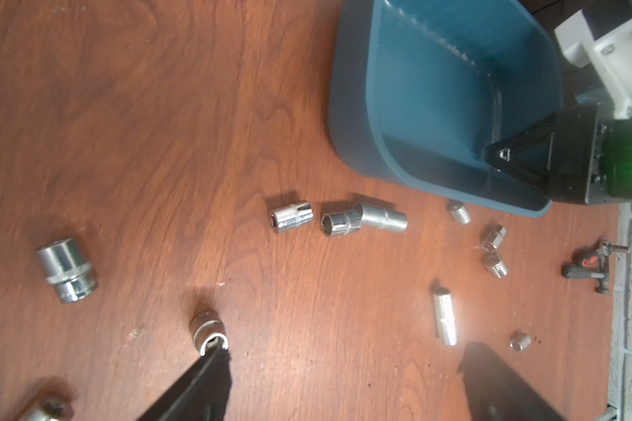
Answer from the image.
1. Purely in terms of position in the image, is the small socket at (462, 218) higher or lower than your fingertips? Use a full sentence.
In the image, the small socket at (462, 218) appears higher than the fingertips.
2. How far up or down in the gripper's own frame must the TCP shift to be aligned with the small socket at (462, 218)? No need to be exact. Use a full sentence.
The up/down move of the end effector in its own frame that lines it up with the small socket at (462, 218) is 8 centimetres down.
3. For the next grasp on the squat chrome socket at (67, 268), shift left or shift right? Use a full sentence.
In the photo, the squat chrome socket at (67, 268) is found to the left of the gripper.
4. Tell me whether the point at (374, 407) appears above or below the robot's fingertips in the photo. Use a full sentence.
The point at (374, 407) appears below the robot's fingertips in the photo.
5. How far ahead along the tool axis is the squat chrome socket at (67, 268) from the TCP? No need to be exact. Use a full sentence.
The approach-axis offset between the TCP and the squat chrome socket at (67, 268) is 4 centimetres.
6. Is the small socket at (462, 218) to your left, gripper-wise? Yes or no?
No
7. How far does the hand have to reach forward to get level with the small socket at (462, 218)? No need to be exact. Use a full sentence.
Along the gripper's pointing direction, the small socket at (462, 218) lies ahead of the fingertips by 19 centimetres.
